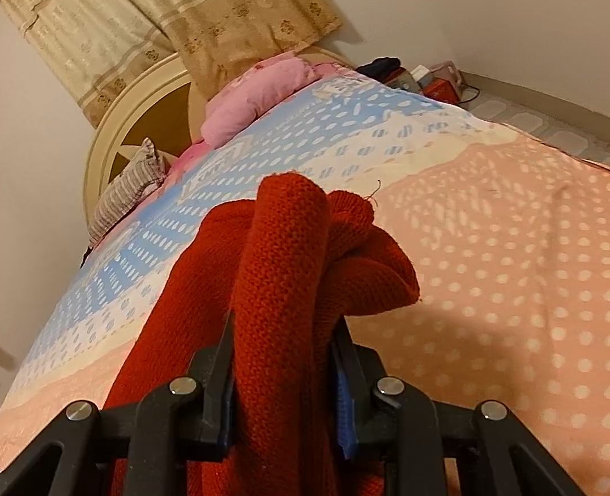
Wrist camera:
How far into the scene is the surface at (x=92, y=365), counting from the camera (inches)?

22.8 in

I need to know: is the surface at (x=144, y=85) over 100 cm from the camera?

Yes

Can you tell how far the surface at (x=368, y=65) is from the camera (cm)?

159.2 cm

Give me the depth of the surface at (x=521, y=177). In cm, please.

31.6 cm

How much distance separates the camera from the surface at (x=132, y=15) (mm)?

1438 mm

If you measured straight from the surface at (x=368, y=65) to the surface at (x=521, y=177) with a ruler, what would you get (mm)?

1534 mm

